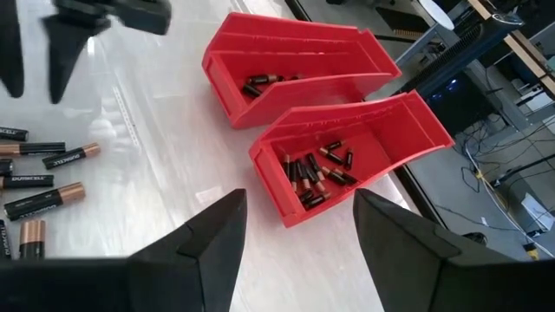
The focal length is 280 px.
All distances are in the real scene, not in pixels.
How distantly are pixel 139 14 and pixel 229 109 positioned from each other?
0.150 m

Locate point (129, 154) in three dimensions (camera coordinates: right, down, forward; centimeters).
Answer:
(-14.4, 0.1, 27.8)

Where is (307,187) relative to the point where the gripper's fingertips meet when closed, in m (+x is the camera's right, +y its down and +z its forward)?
(0.030, 0.024, 0.247)

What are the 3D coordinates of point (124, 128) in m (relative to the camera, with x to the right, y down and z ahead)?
(-0.156, -0.026, 0.289)

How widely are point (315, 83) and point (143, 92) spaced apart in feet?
0.650

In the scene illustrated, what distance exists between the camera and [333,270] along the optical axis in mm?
323

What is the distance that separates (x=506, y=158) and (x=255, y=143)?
3.898 meters

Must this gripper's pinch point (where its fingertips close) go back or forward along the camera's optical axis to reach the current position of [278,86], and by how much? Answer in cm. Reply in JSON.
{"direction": "forward", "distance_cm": 17.6}

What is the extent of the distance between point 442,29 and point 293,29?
2.646 meters

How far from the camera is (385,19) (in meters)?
3.524

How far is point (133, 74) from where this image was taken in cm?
32.9

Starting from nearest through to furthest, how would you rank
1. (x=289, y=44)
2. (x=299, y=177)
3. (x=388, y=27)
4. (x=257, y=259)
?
(x=257, y=259), (x=299, y=177), (x=289, y=44), (x=388, y=27)

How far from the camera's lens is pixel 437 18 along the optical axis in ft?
7.521

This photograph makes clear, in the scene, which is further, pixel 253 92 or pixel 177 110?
pixel 253 92

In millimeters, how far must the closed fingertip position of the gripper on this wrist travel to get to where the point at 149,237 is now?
193

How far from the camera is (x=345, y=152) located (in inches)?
17.25

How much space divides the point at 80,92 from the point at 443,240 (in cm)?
33.6

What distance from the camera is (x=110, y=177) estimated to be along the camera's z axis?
258mm

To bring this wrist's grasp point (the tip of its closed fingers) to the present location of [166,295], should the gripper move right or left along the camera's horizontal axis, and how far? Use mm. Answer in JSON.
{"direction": "left", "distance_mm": 27}

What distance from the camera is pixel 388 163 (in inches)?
18.80

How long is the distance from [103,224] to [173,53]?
9.42 inches

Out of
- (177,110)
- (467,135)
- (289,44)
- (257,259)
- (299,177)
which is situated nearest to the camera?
(257,259)

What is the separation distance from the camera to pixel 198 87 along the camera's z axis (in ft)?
1.199

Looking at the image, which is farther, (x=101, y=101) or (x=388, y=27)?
(x=388, y=27)

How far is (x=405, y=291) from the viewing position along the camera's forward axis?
74 mm

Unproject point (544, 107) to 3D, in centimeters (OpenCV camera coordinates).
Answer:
(234.0, -40.8, 242.7)

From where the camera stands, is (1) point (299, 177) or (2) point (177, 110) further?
(1) point (299, 177)
